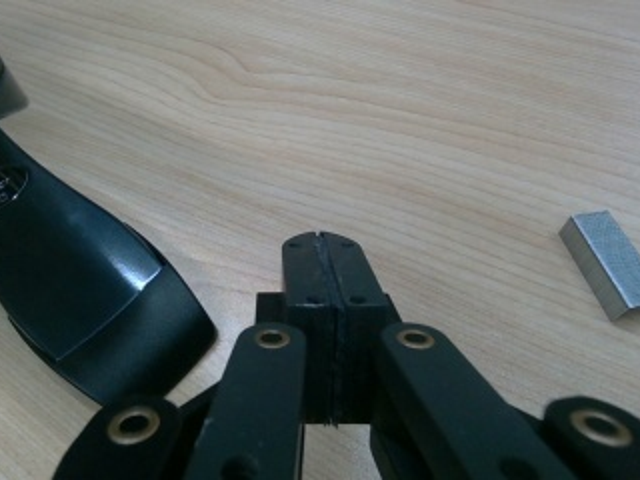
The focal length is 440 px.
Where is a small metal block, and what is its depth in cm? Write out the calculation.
Location: (619, 275)
Endpoints: (576, 214), (639, 307)
Apparent size = sqrt((639 - 576)^2 + (307 - 214)^2) = 112 px
Actual size ≈ 3.4 cm
Depth = focal length * actual size / apparent size = 440 * 3.4 / 112 = 13.4 cm
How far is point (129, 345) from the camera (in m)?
0.131
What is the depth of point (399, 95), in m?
0.203
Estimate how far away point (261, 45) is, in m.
0.238
